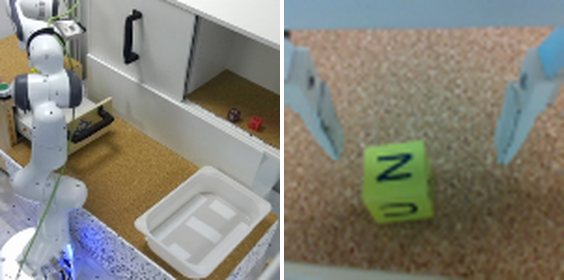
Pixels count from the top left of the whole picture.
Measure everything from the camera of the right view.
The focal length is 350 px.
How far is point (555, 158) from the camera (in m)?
0.219
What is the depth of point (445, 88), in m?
0.264
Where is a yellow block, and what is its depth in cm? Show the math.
Pixel: (398, 181)
Edges: (392, 143), (399, 223)
Span in the image = √((399 - 392)² + (223 - 143)²) = 80 px
Actual span ≈ 4.7 cm
Distance from the camera = focal length · actual span / span in the image = 350 · 4.7 / 80 = 20.6 cm
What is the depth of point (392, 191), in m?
0.188
